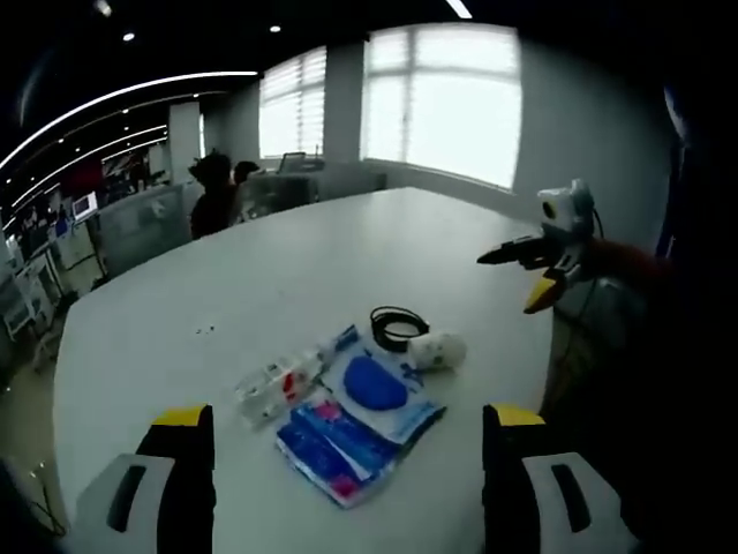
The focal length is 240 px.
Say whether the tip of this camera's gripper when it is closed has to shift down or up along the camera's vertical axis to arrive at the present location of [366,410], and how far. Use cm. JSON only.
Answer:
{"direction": "down", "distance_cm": 11.7}

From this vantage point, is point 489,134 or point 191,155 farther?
point 191,155

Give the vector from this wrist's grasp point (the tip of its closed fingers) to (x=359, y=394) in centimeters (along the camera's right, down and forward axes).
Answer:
(0.1, 10.0, 21.6)

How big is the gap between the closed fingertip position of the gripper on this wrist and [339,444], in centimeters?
17.8

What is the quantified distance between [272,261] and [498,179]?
2.150 m

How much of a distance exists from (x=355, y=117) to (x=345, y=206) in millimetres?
2273

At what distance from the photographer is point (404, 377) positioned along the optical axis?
0.374m

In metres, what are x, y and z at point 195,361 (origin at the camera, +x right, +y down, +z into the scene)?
(-0.315, 0.133, 0.379)

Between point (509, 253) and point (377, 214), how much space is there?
2.809ft

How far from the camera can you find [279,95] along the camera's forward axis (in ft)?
10.513

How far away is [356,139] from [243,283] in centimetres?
290.1

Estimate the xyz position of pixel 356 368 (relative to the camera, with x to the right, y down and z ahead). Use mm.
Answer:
(-6, 123, 381)

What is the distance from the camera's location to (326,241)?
823 mm

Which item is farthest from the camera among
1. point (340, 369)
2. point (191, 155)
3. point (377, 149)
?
point (191, 155)

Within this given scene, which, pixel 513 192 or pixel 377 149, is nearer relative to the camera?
pixel 513 192

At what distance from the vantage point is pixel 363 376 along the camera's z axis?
368 millimetres

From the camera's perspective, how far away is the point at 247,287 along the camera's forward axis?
58.5 centimetres

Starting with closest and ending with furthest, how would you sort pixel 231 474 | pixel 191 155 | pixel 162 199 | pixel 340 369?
pixel 231 474, pixel 340 369, pixel 162 199, pixel 191 155

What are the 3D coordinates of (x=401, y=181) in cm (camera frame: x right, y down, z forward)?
(47.2, -125.1, 257.2)

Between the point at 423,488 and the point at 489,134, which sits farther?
the point at 489,134

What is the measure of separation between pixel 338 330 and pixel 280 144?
4449 millimetres

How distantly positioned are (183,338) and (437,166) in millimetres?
2584

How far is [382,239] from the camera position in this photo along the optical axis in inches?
33.52

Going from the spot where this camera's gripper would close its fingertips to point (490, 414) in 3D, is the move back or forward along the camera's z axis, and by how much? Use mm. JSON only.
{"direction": "back", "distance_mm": 35}

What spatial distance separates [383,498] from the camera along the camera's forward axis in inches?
8.83

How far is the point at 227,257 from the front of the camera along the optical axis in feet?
2.371

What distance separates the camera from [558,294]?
213mm
